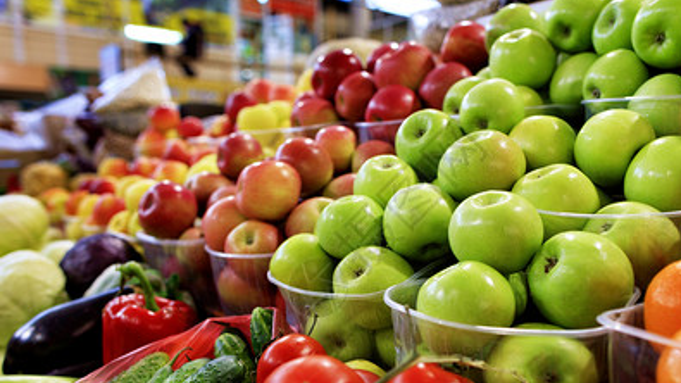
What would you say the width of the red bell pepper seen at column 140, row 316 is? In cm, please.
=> 8.5cm
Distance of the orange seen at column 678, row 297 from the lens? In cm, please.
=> 42.9cm
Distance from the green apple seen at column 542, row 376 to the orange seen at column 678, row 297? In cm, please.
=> 9.8cm
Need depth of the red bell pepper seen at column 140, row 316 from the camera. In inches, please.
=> 29.8in
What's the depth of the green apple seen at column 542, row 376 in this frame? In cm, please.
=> 45.8cm
